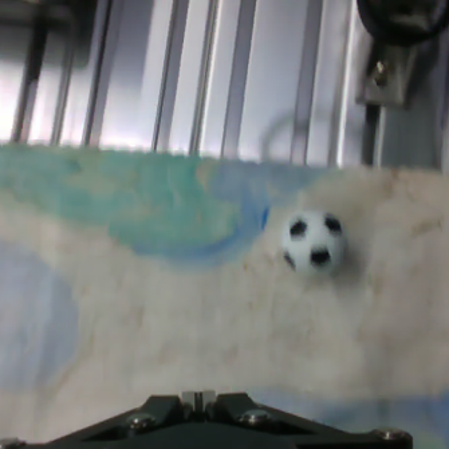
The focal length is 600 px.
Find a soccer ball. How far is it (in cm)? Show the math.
Position in the image: (314, 235)
Edge pixels: (282, 242), (346, 242)
Apparent size = 346 - 282 = 64 px
Physical size ≈ 3.2 cm
Distance = focal length × physical size / apparent size = 600 × 3.2 / 64 = 30.0 cm
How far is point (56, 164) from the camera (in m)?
0.336
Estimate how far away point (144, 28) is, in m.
0.355
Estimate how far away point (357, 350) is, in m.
0.322
